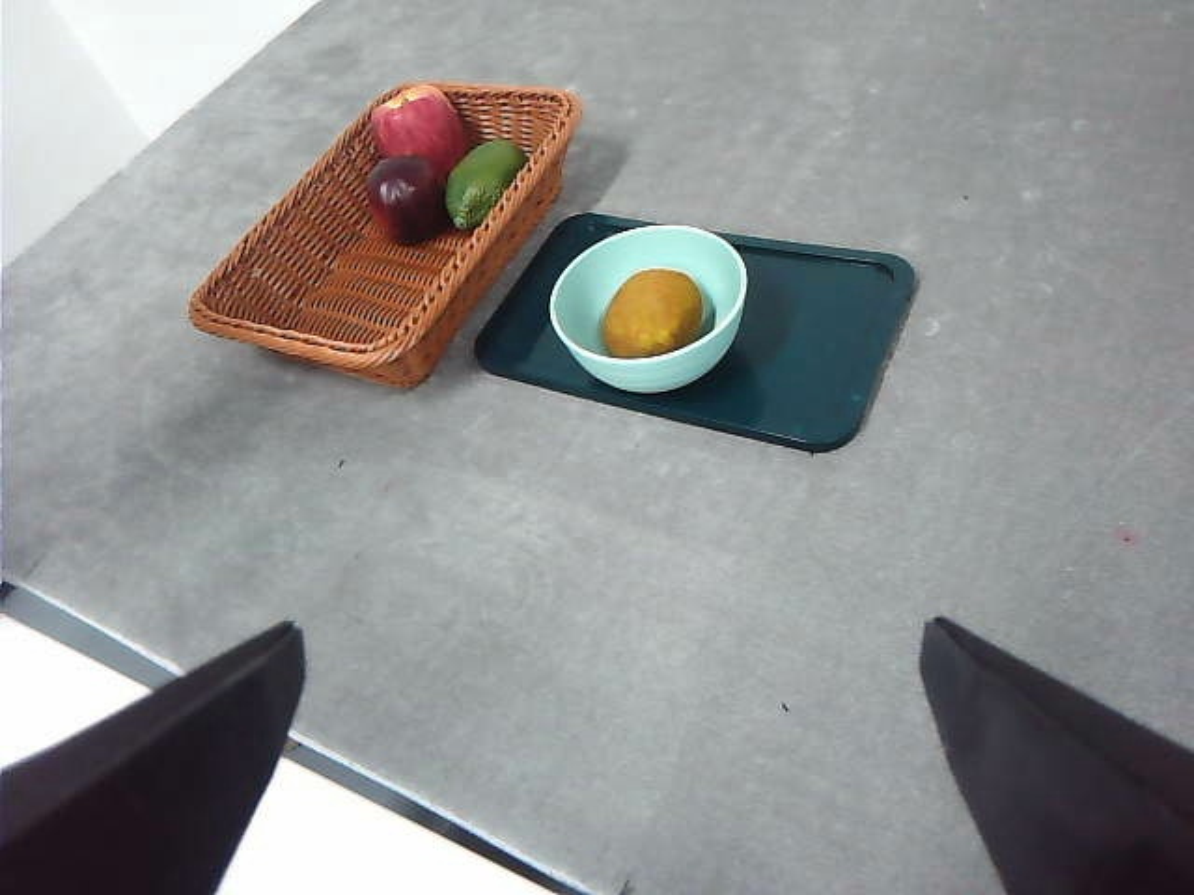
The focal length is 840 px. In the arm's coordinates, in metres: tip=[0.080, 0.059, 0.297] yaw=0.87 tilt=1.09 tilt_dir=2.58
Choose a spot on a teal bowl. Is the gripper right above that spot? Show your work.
Teal bowl: pixel (708, 347)
Spot straight below the gripper: below the image
Offset right in the image ≈ -0.002 m
Offset up in the image ≈ 0.295 m
Image right, in the arm's axes = (cos(yaw), sin(yaw)) = (cos(0.87), sin(0.87)) = (0.645, 0.764)
Image up, in the arm's axes = (-sin(yaw), cos(yaw)) = (-0.764, 0.645)
Move = offset right * image right + offset up * image up = -0.002 * (0.645, 0.764) + 0.295 * (-0.764, 0.645) = (-0.227, 0.189) m
New position = tip + move = (0.080, 0.059) + (-0.227, 0.189) = (-0.147, 0.248) m
Distance to move = sqrt((-0.227)^2 + 0.189^2) = 0.295 m
Lined up (within 0.02 m)? 0.295 >= 0.02, so no
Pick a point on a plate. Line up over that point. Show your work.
Plate: pixel (821, 357)
Spot straight below the gripper: below the image
Offset right in the image ≈ 0.062 m
Offset up in the image ≈ 0.320 m
Image right, in the arm's axes = (cos(yaw), sin(yaw)) = (cos(0.87), sin(0.87)) = (0.645, 0.764)
Image up, in the arm's axes = (-sin(yaw), cos(yaw)) = (-0.764, 0.645)
Move = offset right * image right + offset up * image up = 0.062 * (0.645, 0.764) + 0.320 * (-0.764, 0.645) = (-0.204, 0.254) m
New position = tip + move = (0.080, 0.059) + (-0.204, 0.254) = (-0.124, 0.313) m
Distance to move = sqrt((-0.204)^2 + 0.254^2) = 0.326 m
Lined up to begin with (within 0.02 m)? 0.326 >= 0.02, so no
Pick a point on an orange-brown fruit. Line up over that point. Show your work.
Orange-brown fruit: pixel (653, 310)
Spot straight below the gripper: below the image
Offset right in the image ≈ -0.033 m
Offset up in the image ≈ 0.335 m
Image right, in the arm's axes = (cos(yaw), sin(yaw)) = (cos(0.87), sin(0.87)) = (0.645, 0.764)
Image up, in the arm's axes = (-sin(yaw), cos(yaw)) = (-0.764, 0.645)
Move = offset right * image right + offset up * image up = -0.033 * (0.645, 0.764) + 0.335 * (-0.764, 0.645) = (-0.277, 0.191) m
New position = tip + move = (0.080, 0.059) + (-0.277, 0.191) = (-0.197, 0.250) m
Distance to move = sqrt((-0.277)^2 + 0.191^2) = 0.336 m
Lined up to begin with (within 0.02 m)? 0.336 >= 0.02, so no
